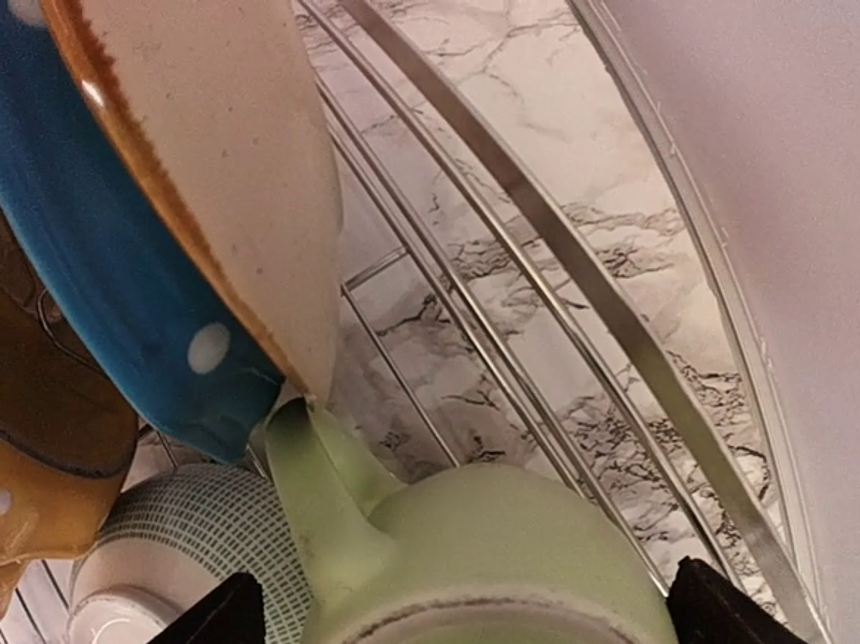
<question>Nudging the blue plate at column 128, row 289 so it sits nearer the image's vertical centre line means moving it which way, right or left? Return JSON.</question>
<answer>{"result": "right"}</answer>
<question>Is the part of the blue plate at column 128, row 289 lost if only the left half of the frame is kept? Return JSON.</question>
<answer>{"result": "no"}</answer>
